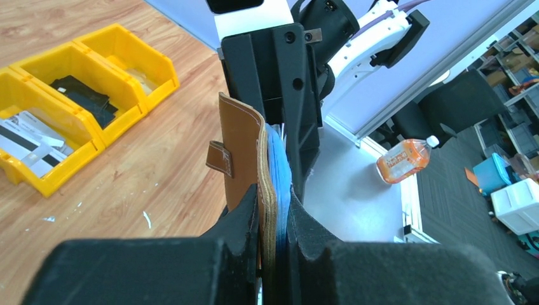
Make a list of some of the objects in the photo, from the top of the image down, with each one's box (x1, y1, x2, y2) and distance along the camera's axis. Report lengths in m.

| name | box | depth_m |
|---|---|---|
| yellow plastic bin | [74, 24, 180, 111] | 0.642 |
| yellow plastic bin | [10, 43, 147, 146] | 0.519 |
| yellow plastic bin | [0, 68, 105, 197] | 0.447 |
| black office chair | [377, 70, 506, 147] | 2.315 |
| orange drink bottle | [376, 136, 439, 184] | 0.836 |
| blue plastic bin | [473, 153, 511, 195] | 3.513 |
| white storage box | [491, 179, 539, 235] | 3.058 |

